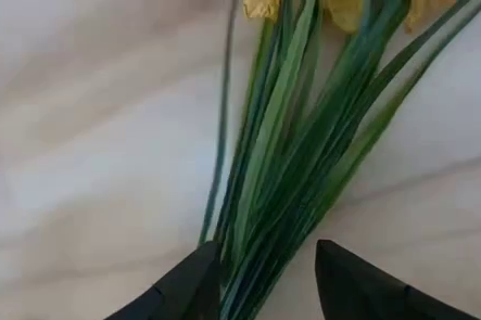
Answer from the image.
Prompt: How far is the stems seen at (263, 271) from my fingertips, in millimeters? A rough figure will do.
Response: ~10 millimeters

